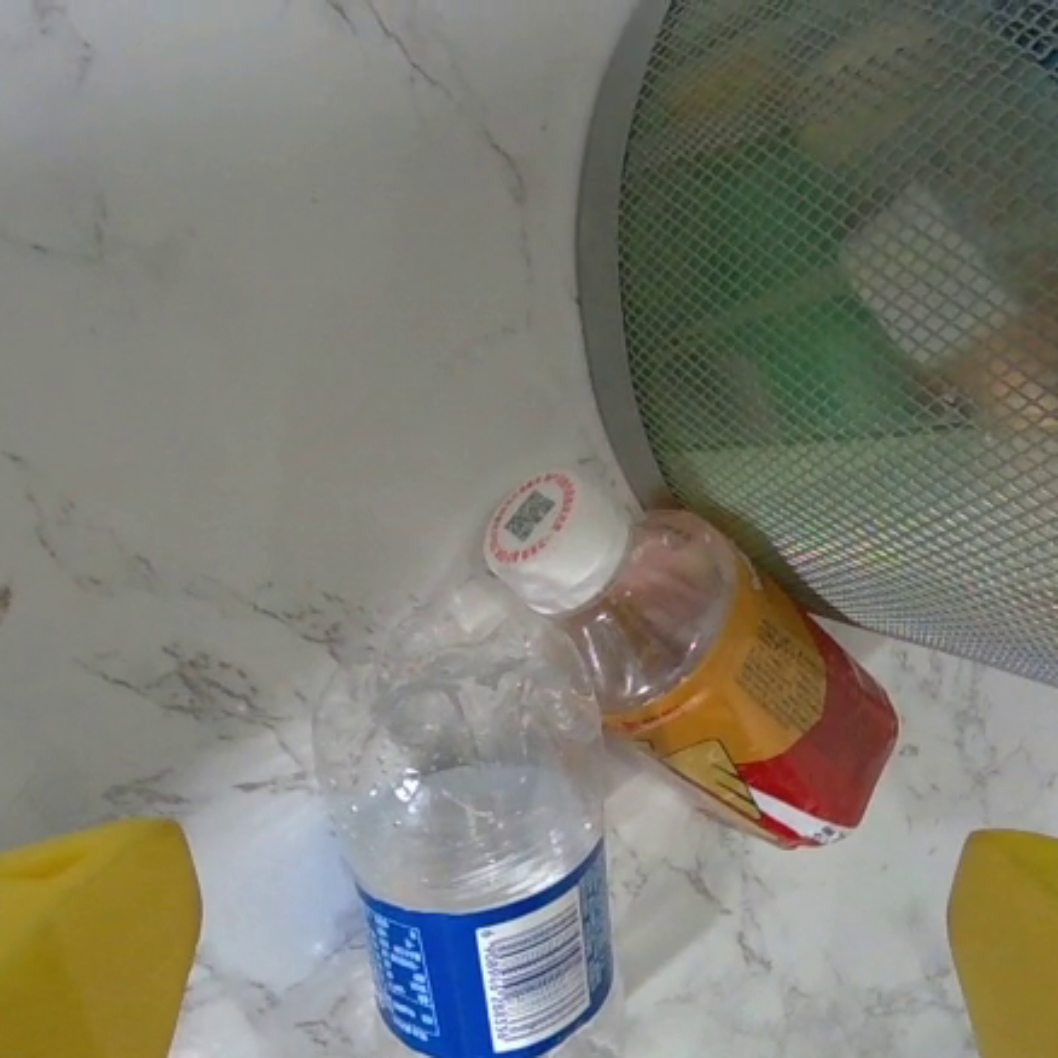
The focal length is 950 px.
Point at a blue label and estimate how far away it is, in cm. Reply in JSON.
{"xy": [486, 989], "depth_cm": 19.4}
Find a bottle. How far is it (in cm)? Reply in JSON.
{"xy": [706, 663], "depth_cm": 21.5}
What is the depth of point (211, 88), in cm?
18.3
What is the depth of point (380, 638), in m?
0.226
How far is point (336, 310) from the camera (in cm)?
20.6
